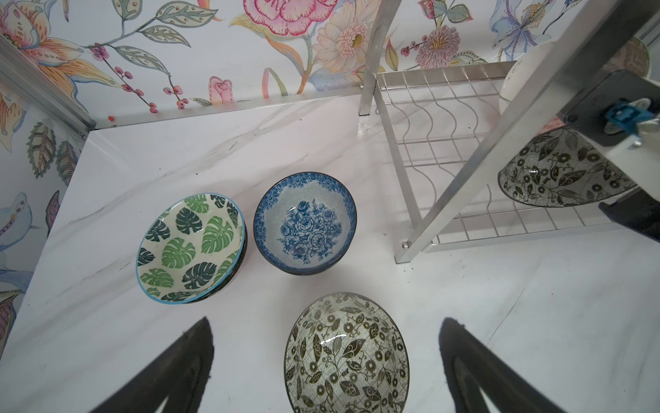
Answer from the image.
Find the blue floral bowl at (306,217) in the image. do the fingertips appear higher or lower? Lower.
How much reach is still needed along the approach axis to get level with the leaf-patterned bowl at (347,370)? 77 mm.
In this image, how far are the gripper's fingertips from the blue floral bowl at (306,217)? 217 mm.
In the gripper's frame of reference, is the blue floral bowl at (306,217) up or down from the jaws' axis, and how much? 69 mm down.
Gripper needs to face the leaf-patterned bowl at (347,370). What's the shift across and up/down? 21 mm right, 166 mm down.
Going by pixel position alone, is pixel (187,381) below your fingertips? Yes.
